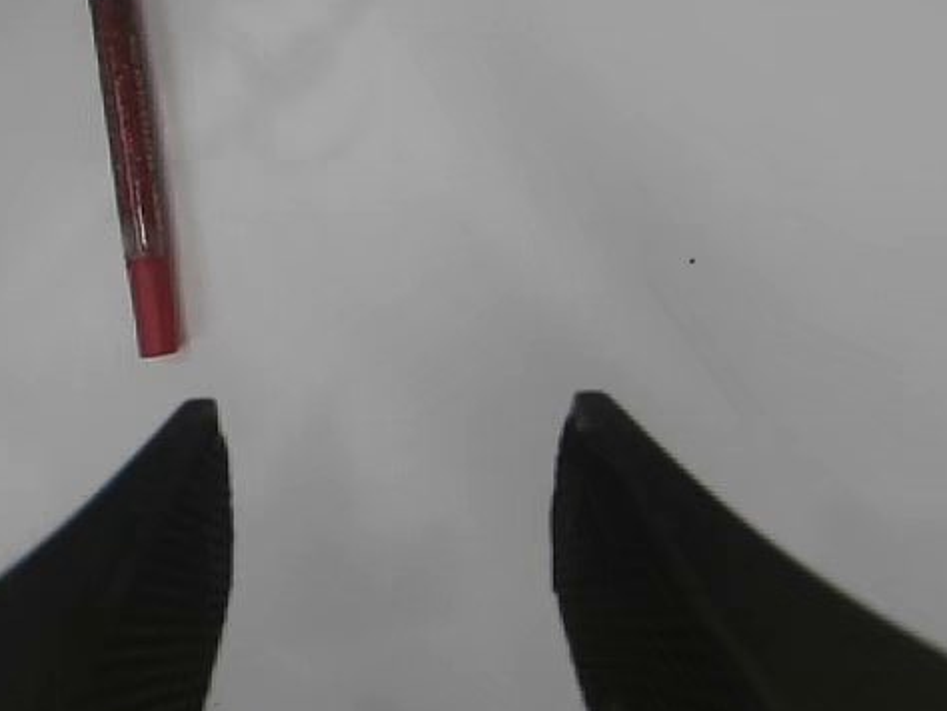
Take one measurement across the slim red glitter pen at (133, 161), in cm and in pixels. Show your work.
Physical size ≈ 1.5 cm
Endpoints: (113, 164), (161, 158)
Size in the image = √((161 - 113)² + (164 - 158)²) = 48 px
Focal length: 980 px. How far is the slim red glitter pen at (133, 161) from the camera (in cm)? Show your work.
Depth = focal length × physical size / size in the image = 980 × 1.5 / 48 = 30.6 cm
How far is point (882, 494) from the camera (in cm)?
28.6
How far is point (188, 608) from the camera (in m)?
0.10
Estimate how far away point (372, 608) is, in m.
0.32
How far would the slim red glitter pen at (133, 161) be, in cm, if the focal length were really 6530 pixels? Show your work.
Depth = focal length × physical size / size in the image = 6530 × 1.5 / 48 = 204.1 cm
